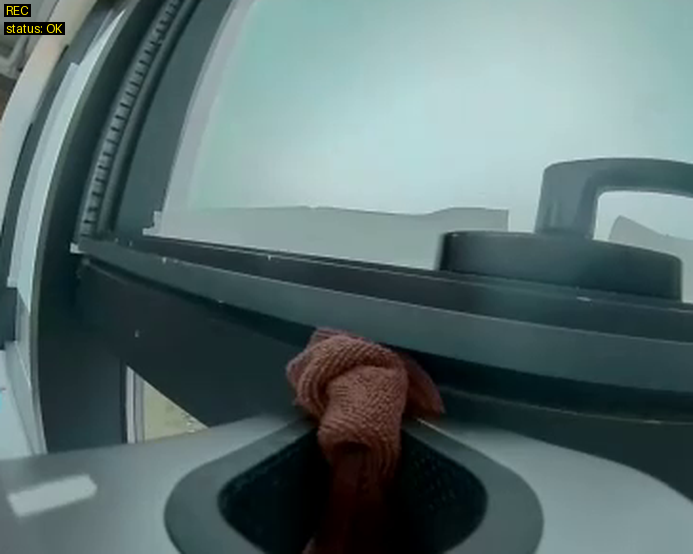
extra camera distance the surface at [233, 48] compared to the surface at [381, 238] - 11.3 centimeters
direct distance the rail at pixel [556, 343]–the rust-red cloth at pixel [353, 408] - 6.4 centimeters
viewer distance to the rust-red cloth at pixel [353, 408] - 8.4 centimeters
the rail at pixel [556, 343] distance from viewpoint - 7.2 centimeters
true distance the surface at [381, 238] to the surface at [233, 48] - 33.5 centimeters
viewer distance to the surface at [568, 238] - 10.4 centimeters
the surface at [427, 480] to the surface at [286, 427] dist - 4.4 centimeters
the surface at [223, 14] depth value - 30.7 centimeters
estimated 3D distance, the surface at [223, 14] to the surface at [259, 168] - 30.1 centimeters
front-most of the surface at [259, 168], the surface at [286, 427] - the surface at [286, 427]
